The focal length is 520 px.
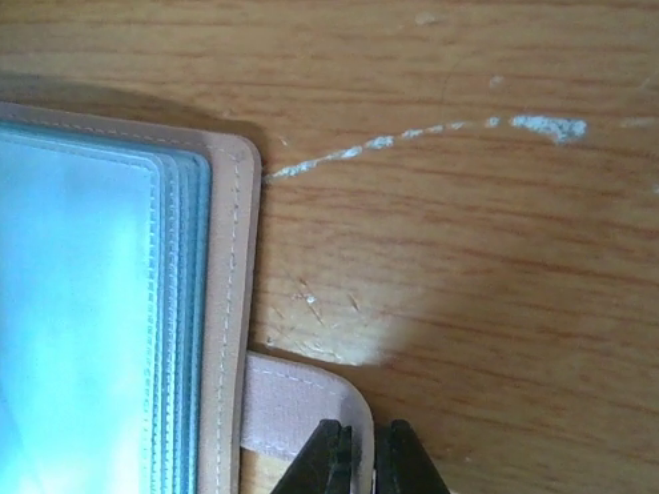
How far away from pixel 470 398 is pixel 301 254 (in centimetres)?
4.0

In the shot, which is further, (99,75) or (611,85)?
(99,75)

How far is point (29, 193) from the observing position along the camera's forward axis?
0.338ft

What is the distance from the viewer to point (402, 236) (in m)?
0.089

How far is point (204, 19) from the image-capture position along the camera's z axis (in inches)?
3.77

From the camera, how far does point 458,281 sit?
0.086m

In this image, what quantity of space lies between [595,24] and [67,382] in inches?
4.50

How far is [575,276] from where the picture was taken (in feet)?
0.258

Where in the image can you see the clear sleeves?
(57, 348)

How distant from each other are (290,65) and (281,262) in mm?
35

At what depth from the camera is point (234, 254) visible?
98mm

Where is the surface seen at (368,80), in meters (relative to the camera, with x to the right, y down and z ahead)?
(0.006, -0.027, 0.086)

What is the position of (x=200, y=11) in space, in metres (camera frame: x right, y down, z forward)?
(-0.023, -0.042, 0.096)

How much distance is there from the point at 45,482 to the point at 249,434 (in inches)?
1.94

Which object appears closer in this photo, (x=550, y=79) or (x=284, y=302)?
(x=550, y=79)

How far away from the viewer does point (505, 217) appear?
81 millimetres

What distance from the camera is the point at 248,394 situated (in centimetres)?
10.4
